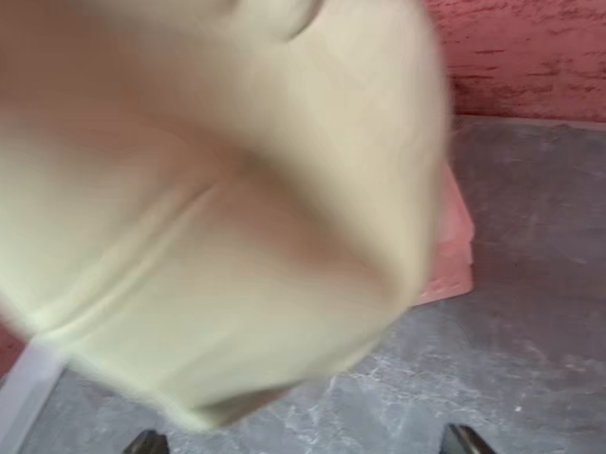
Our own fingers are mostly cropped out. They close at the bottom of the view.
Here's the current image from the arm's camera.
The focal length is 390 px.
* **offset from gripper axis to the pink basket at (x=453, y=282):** right by 12.9 cm; down by 10.1 cm
